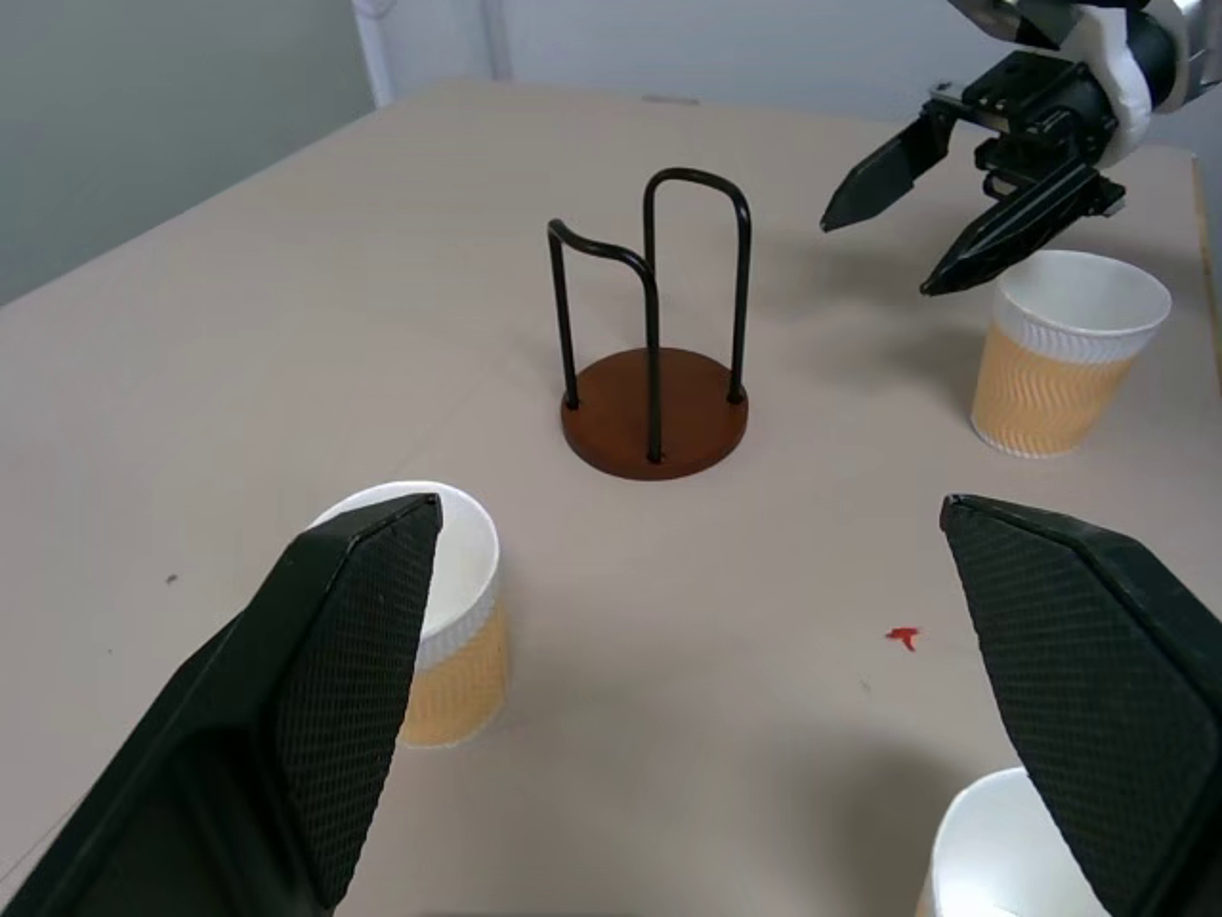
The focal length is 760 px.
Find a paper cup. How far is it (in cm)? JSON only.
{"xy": [1054, 386], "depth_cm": 34.3}
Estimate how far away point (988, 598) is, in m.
0.092
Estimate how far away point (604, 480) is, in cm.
38.5
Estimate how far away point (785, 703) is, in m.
0.293
